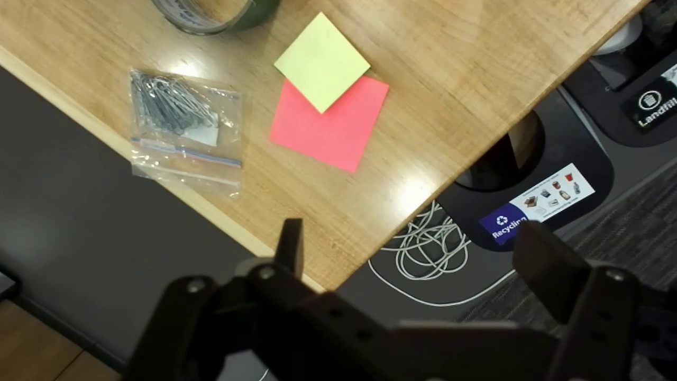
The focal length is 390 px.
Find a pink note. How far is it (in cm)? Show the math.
Pixel: (328, 135)
Opposite edges: (281, 94), (371, 129)
Apparent size = sqrt((371 - 281)^2 + (129 - 94)^2) = 97 px
True size: about 7.6 cm
Depth = focal length * true size / apparent size = 390 * 7.6 / 97 = 30.6 cm
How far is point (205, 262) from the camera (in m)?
1.714
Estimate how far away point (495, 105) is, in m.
0.278
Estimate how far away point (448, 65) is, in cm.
27.4
